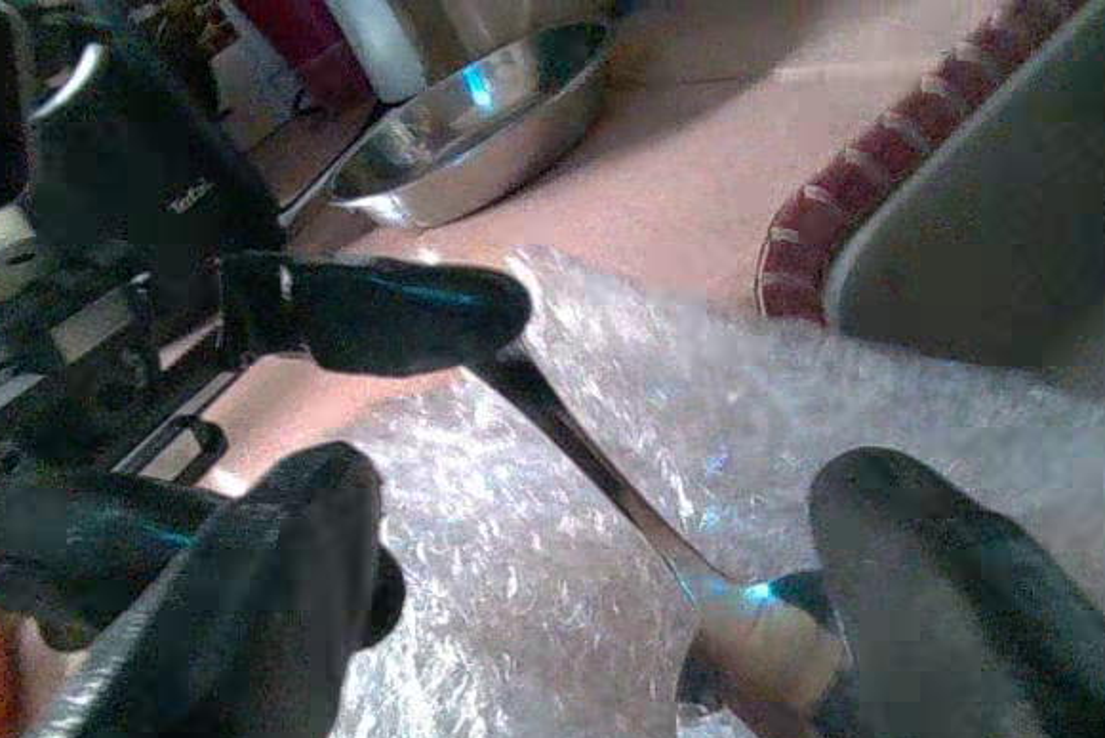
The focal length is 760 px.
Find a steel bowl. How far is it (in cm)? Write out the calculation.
Pixel: (463, 153)
Edges: (353, 207), (605, 60)
Size in pixels = sqrt((605 - 353)^2 + (207 - 60)^2) = 292 px
Physical size ≈ 12.8 cm
Distance = focal length * physical size / size in pixels = 760 * 12.8 / 292 = 33.3 cm
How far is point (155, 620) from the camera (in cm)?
6.2
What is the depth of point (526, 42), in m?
0.399
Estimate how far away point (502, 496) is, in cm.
16.3
